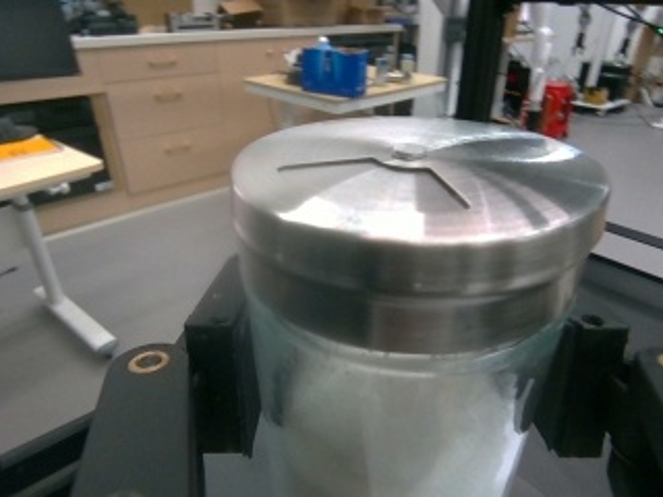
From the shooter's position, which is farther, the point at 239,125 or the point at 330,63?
the point at 239,125

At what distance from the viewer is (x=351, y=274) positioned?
0.060 meters

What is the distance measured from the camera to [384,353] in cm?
6.5

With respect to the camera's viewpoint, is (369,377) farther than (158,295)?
No

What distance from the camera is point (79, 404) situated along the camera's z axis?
4.243 ft

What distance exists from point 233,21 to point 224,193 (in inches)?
34.96

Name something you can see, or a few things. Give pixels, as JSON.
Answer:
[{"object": "jar", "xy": [417, 218]}]

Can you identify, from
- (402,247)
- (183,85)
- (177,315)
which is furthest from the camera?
(183,85)

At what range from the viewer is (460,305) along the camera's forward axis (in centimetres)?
6.0

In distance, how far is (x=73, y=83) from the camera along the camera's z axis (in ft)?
6.319

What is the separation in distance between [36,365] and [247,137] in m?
1.568

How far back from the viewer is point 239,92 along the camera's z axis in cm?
239.6

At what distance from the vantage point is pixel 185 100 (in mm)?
2241

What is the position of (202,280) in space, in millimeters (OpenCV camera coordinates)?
(-516, 128, 1806)

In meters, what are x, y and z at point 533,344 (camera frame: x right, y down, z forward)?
(0.032, 0.015, 0.070)

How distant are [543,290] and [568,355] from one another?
0.022 metres

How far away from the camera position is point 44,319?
161.0 centimetres

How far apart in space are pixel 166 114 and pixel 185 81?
185mm
